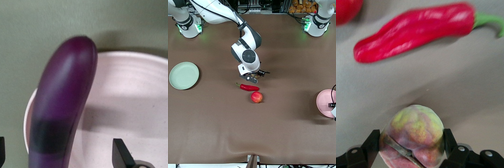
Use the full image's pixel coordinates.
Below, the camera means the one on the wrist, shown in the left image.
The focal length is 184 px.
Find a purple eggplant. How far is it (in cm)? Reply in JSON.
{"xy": [64, 92], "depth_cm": 11.6}
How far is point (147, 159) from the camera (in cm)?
18.3
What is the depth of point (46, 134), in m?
0.13
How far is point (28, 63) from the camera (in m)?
0.20
